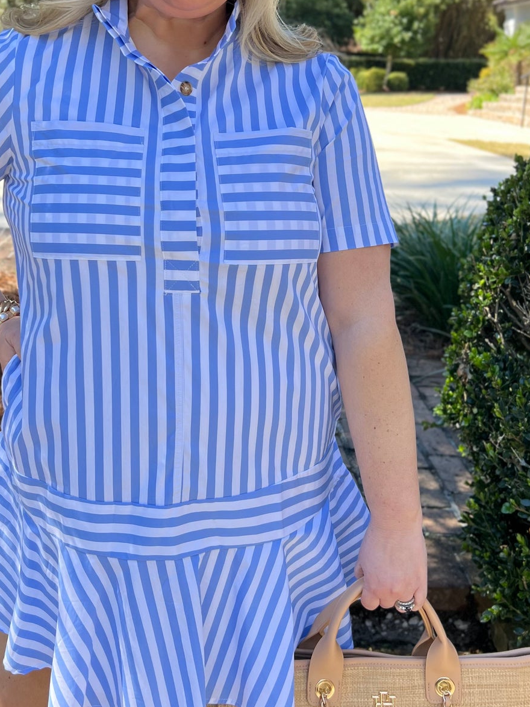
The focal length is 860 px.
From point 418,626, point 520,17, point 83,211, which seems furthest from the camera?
point 520,17

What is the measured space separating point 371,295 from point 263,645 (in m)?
0.57

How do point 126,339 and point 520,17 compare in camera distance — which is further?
point 520,17

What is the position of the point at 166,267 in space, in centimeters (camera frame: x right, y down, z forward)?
(-15, -13, 127)

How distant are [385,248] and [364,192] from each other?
0.34ft

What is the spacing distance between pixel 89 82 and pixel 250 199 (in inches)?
12.3

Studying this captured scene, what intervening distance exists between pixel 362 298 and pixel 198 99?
410 mm

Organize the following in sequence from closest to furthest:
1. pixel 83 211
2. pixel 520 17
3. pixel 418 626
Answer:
pixel 83 211
pixel 418 626
pixel 520 17

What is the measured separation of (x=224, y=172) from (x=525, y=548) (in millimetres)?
1232

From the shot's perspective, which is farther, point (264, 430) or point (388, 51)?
point (388, 51)

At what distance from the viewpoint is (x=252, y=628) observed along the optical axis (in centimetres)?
138

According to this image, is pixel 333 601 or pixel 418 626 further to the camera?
pixel 418 626

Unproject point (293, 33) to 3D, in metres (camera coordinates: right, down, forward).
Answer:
(0.05, -0.55, 1.46)

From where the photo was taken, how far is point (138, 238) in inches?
49.5

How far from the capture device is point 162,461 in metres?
1.32

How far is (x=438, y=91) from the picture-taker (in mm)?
32981

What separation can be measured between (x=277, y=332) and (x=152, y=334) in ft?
0.65

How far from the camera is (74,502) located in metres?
1.34

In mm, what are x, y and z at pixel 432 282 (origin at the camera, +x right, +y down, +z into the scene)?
(980, -419, 5116)

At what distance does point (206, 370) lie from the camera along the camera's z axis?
1.31 m

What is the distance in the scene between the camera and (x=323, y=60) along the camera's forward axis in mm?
1393

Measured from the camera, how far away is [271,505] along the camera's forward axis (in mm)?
1387

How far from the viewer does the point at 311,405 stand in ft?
4.65
